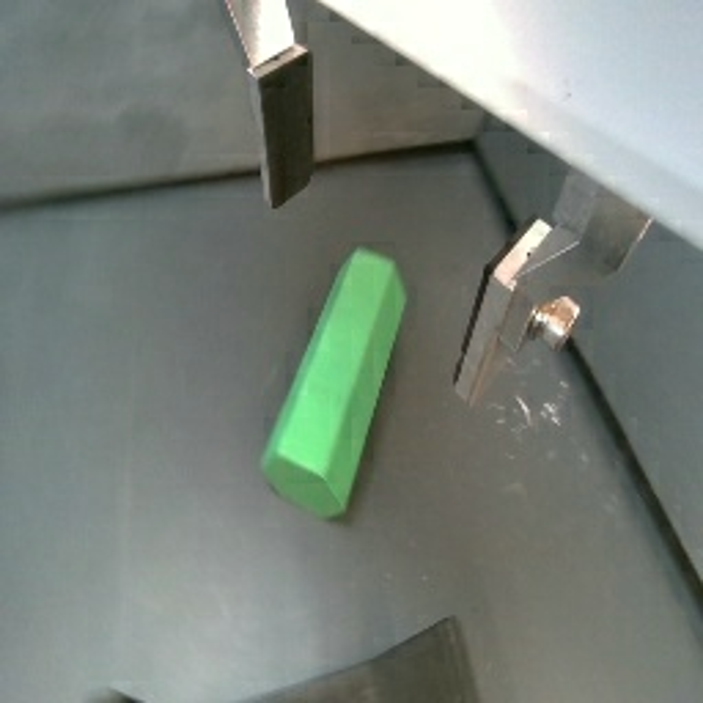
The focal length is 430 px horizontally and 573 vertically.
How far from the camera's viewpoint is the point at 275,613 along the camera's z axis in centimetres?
18.4

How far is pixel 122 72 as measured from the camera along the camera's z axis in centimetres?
28.5

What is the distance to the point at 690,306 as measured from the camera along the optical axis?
213 millimetres

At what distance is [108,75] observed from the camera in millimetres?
284

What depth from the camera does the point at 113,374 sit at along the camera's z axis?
23.5 cm

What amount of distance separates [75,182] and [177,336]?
125 mm

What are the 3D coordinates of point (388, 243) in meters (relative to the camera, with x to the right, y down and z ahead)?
(0.031, -0.056, 0.291)

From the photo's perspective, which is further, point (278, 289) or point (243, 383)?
point (278, 289)

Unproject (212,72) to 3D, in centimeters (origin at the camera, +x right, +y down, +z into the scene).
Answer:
(-9.0, -14.6, 29.4)

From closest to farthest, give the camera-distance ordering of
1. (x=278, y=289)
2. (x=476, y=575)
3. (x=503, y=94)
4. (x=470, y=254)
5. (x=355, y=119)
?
(x=503, y=94)
(x=476, y=575)
(x=278, y=289)
(x=470, y=254)
(x=355, y=119)

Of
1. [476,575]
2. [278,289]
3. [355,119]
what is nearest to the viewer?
[476,575]

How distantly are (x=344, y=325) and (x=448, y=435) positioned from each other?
7.1 centimetres

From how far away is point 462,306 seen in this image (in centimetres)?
26.8

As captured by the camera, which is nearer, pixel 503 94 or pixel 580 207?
pixel 503 94

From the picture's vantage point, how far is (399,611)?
0.186 m

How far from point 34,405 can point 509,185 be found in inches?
12.29

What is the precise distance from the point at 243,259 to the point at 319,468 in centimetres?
14.2

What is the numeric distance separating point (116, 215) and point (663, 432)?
338mm

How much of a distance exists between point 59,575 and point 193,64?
9.69 inches

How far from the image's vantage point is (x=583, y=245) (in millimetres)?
94

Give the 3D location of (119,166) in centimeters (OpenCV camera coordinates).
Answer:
(-15.4, -9.7, 29.4)

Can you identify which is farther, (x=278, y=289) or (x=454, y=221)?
(x=454, y=221)

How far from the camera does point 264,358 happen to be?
0.800 feet
